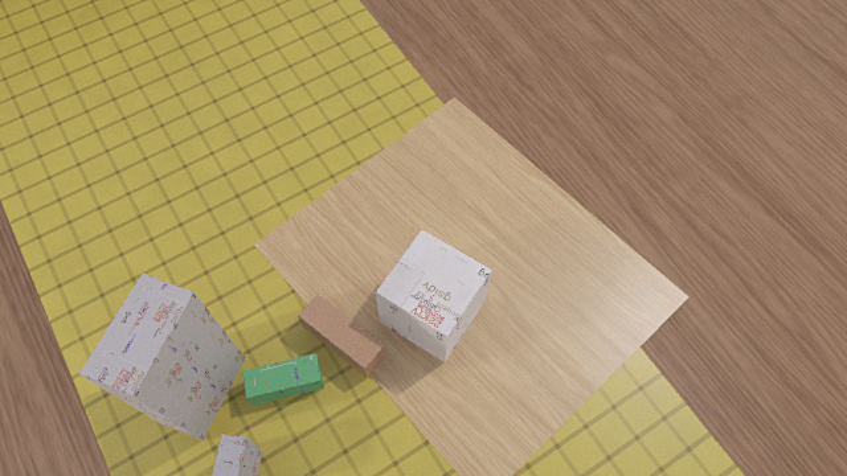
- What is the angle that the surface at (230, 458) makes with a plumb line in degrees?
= 90
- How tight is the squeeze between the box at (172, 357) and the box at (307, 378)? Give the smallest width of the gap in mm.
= 16
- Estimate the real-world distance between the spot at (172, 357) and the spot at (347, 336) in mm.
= 210
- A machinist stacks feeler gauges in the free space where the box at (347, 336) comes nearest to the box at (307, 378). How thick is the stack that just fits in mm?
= 19
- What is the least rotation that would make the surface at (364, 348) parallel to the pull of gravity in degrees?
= 90
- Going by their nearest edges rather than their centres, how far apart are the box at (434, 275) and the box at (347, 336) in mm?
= 28
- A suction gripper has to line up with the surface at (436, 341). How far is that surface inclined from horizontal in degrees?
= 90
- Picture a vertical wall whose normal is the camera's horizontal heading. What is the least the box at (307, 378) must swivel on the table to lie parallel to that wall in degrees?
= 14
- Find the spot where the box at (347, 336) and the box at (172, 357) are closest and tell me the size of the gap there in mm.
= 77
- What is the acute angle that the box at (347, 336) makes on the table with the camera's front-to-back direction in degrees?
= 52
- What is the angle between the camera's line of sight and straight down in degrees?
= 27
